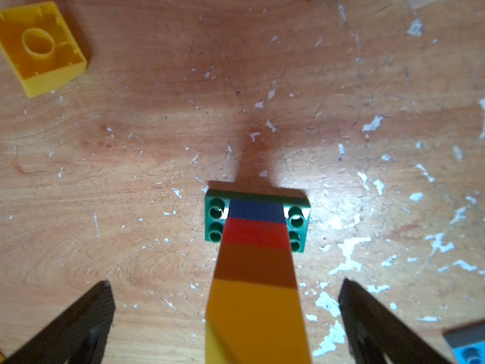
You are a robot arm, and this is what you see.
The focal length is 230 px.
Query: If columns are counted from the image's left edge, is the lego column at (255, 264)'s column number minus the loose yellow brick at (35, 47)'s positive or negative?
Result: positive
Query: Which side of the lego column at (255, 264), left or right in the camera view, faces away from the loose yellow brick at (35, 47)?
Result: right
